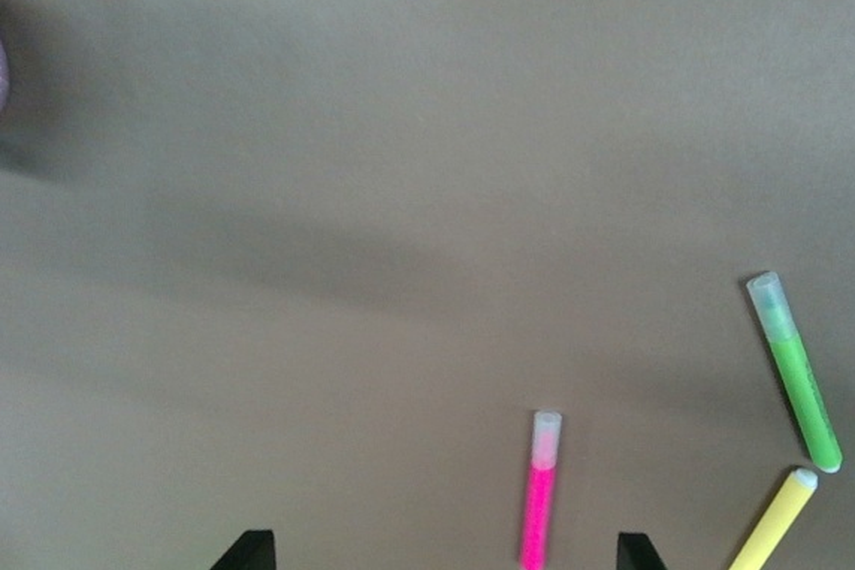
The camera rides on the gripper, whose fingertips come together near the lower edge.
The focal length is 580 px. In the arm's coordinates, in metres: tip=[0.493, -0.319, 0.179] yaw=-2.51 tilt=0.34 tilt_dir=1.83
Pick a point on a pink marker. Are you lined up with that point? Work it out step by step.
Pink marker: pixel (546, 431)
Where the gripper would land: (505, 329)
Gap right in the picture ≈ 0.026 m
Gap up in the picture ≈ -0.066 m
Picture right, in the arm's axes = (cos(yaw), sin(yaw)) = (cos(-2.51), sin(-2.51)) = (-0.807, -0.590)
Picture up, in the arm's axes = (-sin(yaw), cos(yaw)) = (0.590, -0.807)
Move = gap right × picture right + gap up × picture up = 0.026 × (-0.807, -0.590) + (-0.066) × (0.590, -0.807) = (-0.060, 0.038) m
Goal = tip + move = (0.493, -0.319) + (-0.060, 0.038) = (0.433, -0.281) m
Distance to move = √((-0.060)² + 0.038²) = 0.071 m
Lined up (within 0.02 m)? 0.071 ≥ 0.02, so no
